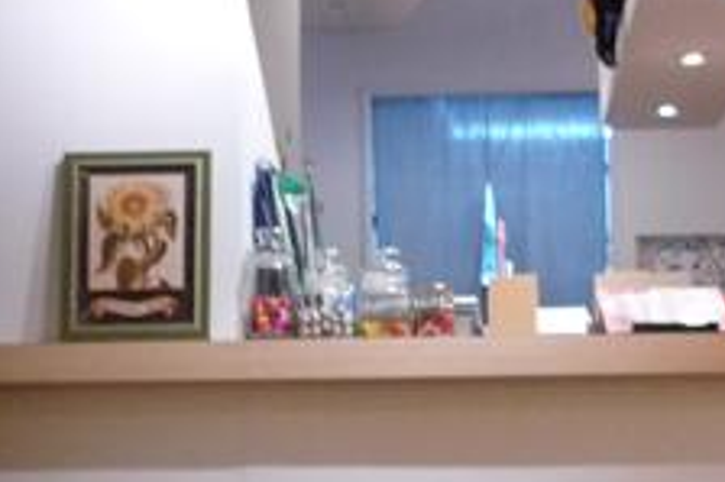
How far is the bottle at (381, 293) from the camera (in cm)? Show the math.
Edges: (383, 248), (385, 337)
Physical size ≈ 15.7 cm
Apparent size = √((385 - 383)² + (337 - 248)²) = 89 px
Focal length ≈ 1490 px
Depth = focal length · physical size / apparent size = 1490 · 15.7 / 89 = 262.8 cm
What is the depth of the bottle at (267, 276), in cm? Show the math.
Edges: (271, 227), (271, 339)
Physical size ≈ 18.5 cm
Apparent size = 339 - 227 = 112 px
Depth = focal length · physical size / apparent size = 1490 · 18.5 / 112 = 246.1 cm
